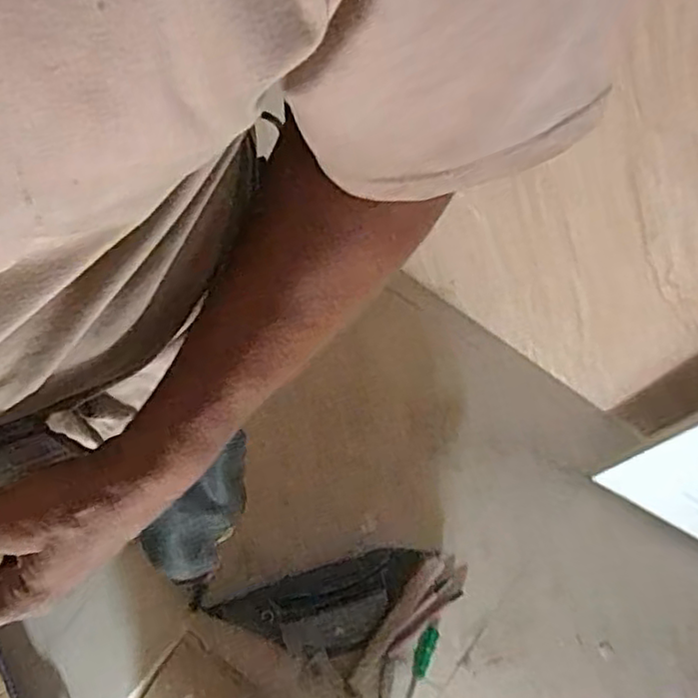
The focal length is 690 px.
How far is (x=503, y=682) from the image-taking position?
119.7 centimetres

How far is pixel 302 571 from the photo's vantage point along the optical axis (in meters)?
1.209

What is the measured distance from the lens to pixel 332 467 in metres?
1.305

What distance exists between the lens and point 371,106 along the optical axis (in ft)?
0.832

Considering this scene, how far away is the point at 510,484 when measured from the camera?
1.402m

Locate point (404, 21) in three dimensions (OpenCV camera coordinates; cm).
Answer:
(1.4, -9.4, 21.9)

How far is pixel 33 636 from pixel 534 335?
1.072 metres

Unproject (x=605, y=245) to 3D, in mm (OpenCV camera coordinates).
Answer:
(379, -147, 1129)

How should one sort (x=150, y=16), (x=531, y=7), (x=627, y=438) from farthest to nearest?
(x=627, y=438), (x=531, y=7), (x=150, y=16)

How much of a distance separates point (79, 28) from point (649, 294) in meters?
1.104

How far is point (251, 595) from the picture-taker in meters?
1.173

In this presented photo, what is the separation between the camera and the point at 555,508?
4.483ft

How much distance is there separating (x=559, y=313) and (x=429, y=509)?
42.2cm

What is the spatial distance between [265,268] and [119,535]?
0.159 metres

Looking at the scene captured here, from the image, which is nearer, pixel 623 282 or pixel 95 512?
pixel 95 512

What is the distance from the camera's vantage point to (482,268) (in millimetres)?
1320

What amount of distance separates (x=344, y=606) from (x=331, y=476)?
245mm

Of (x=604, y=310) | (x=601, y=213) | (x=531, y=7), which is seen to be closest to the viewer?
(x=531, y=7)

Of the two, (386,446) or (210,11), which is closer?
(210,11)

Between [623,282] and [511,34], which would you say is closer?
[511,34]

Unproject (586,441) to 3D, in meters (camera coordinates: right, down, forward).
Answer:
(0.458, 0.194, 1.412)

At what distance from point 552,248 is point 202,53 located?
1090 millimetres

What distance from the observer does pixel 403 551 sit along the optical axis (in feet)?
4.010
